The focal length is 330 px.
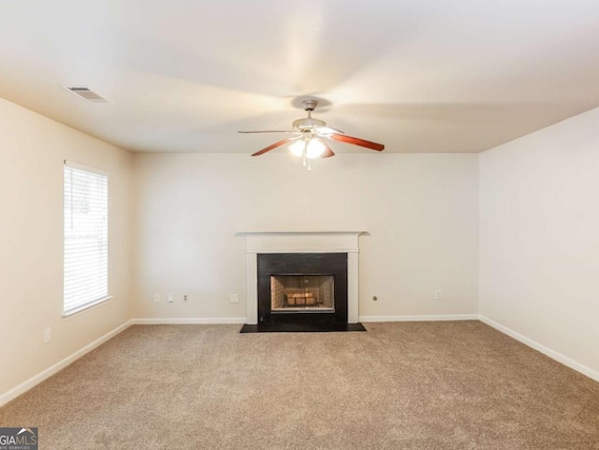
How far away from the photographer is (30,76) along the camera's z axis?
7.17ft

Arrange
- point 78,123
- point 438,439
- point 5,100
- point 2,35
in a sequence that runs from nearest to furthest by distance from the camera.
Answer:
point 2,35 → point 438,439 → point 5,100 → point 78,123

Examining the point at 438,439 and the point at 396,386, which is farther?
the point at 396,386

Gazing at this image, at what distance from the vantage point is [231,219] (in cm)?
464

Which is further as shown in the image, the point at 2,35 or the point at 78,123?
the point at 78,123

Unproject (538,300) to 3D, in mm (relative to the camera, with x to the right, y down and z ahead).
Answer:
(2623, 833, 3541)

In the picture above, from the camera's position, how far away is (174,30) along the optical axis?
1.65 metres

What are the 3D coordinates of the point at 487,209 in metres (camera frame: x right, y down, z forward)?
(2.61, -0.22, 4.49)

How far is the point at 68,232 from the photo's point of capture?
3.42 meters

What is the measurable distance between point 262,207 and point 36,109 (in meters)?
2.60

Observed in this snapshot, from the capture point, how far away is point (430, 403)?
2539 mm

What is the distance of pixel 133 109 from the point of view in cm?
281

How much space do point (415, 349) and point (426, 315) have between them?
120 centimetres

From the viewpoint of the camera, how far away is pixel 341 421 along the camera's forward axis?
7.66ft

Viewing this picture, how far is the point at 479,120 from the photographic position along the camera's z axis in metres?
3.12

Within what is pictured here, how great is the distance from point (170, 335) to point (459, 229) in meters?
4.18

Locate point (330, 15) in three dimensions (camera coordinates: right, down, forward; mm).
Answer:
(142, -968, 1518)

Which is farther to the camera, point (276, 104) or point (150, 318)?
point (150, 318)

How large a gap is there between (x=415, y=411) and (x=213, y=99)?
9.27 feet

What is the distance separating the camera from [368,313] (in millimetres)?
4664

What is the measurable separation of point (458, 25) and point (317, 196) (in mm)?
3171

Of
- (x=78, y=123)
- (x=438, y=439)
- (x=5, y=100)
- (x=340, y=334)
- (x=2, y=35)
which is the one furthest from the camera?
(x=340, y=334)

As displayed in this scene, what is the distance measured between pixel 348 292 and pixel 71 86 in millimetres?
3736
